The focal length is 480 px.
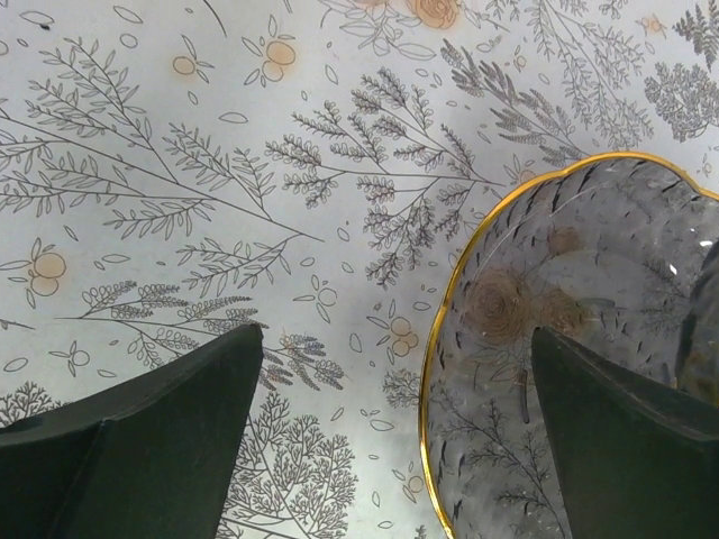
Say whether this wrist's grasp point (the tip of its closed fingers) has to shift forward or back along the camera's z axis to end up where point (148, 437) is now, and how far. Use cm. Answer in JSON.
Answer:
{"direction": "back", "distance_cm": 6.1}

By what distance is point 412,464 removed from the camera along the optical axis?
21.7 cm

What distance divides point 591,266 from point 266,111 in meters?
0.185

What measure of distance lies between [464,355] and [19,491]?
192mm

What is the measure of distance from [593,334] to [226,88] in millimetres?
219

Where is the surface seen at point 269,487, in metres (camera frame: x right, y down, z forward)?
(-0.037, 0.090, 0.201)

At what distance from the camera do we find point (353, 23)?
0.776ft

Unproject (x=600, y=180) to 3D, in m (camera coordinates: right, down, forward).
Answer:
(0.137, -0.051, 0.263)

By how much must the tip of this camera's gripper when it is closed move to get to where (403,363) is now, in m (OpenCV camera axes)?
(0.009, 0.023, 0.074)

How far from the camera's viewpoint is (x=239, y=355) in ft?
0.437

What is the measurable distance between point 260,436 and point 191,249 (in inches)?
3.22

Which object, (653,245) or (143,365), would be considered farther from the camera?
(653,245)

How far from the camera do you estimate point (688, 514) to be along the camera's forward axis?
0.211ft

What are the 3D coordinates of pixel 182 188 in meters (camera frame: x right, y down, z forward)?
(-0.073, -0.034, 0.207)

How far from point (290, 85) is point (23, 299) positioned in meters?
0.137

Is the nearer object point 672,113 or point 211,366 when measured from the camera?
point 211,366

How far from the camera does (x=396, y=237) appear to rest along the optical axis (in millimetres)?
229

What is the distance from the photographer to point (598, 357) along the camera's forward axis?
0.107 meters

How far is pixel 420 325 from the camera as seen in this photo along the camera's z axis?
226 millimetres

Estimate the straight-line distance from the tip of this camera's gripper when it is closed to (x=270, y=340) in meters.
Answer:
0.078

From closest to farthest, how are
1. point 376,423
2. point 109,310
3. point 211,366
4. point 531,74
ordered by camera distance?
point 211,366 → point 109,310 → point 376,423 → point 531,74

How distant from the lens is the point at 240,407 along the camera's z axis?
0.444 ft

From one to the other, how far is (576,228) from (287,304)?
16.0cm

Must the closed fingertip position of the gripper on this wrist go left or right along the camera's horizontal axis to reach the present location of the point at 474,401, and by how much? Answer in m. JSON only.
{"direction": "right", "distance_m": 0.043}

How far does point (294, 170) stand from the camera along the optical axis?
220mm

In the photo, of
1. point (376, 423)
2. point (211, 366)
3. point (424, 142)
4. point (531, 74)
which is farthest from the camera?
point (531, 74)

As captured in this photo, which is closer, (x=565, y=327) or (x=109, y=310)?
(x=109, y=310)
